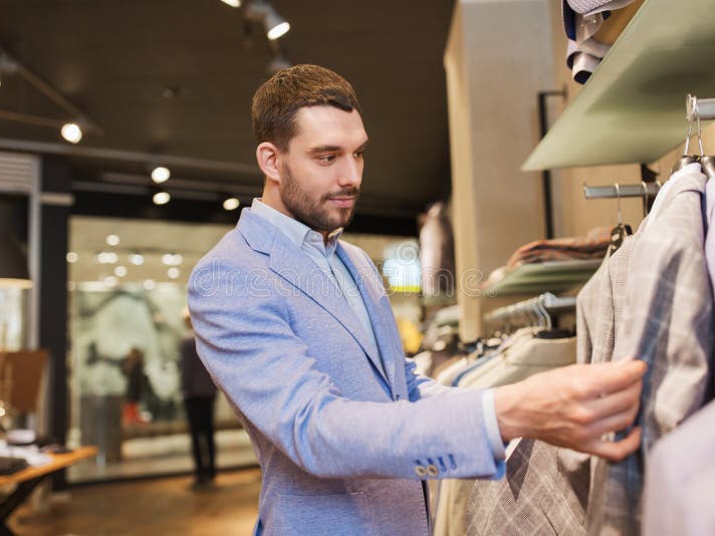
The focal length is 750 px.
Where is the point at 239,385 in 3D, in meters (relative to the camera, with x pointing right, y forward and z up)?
(-0.19, 1.20, -0.19)

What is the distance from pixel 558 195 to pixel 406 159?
16.6 feet

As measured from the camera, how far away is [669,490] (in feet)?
2.50

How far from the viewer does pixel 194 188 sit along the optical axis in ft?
31.5

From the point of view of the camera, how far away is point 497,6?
411cm

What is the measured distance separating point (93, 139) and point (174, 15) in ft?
10.9

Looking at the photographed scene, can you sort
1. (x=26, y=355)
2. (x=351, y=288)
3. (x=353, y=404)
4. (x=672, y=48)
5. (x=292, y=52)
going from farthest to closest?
(x=26, y=355)
(x=292, y=52)
(x=351, y=288)
(x=672, y=48)
(x=353, y=404)

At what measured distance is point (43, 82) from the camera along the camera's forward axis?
18.5ft

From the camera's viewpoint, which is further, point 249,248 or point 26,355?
point 26,355

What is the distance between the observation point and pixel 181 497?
766cm

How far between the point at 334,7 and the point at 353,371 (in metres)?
3.76

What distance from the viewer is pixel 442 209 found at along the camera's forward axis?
18.2 ft

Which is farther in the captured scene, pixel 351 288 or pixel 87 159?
pixel 87 159

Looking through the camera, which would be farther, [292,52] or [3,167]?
[3,167]

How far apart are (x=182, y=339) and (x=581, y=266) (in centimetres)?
709

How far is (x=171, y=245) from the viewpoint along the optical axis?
383 inches

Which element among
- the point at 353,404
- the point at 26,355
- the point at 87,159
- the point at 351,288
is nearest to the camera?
the point at 353,404

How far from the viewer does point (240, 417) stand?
1.37 meters

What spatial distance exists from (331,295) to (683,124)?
93 cm

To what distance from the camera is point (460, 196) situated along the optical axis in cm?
463

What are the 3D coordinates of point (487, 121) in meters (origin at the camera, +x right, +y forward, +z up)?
(0.69, 3.97, 0.78)

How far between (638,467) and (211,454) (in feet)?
25.8

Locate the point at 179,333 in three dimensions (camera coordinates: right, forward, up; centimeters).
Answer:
(-229, 953, -84)
